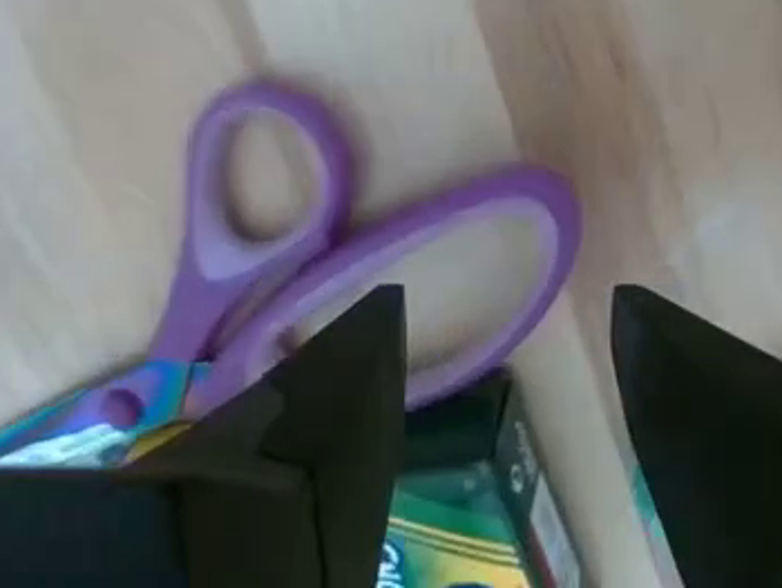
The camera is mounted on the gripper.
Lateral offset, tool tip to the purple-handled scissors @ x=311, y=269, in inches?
Left: 1.4 in.

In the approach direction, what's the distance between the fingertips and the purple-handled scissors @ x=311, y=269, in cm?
3.2 cm.

